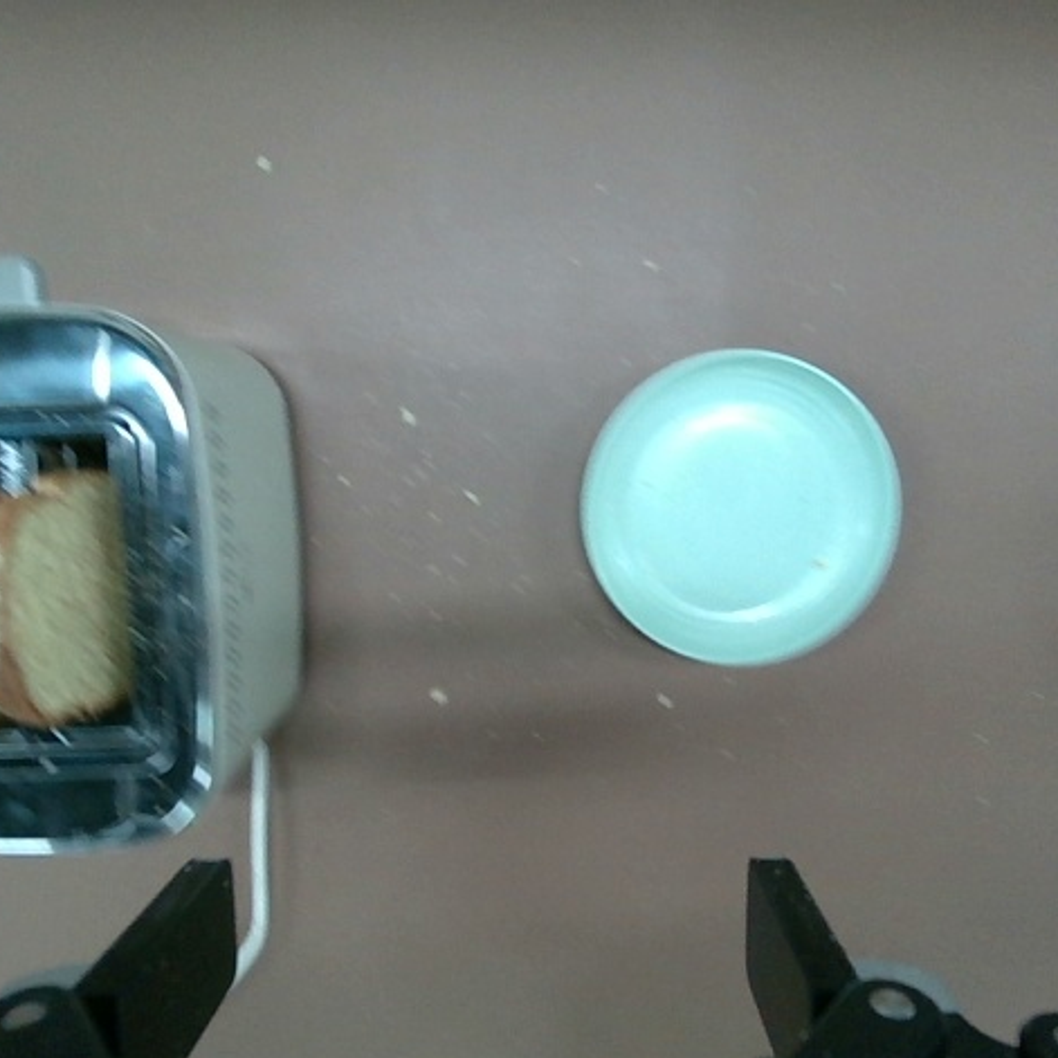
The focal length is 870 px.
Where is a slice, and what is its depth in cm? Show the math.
Pixel: (50, 634)
Opposite edges: (39, 478), (54, 725)
Span in pixels = √((54 - 39)² + (725 - 478)²) = 247 px
True span ≈ 10.7 cm
Distance = focal length · true span / span in pixels = 870 · 10.7 / 247 = 37.7 cm
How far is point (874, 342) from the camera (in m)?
0.565
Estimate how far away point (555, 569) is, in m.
0.578
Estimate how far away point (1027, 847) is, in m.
0.615
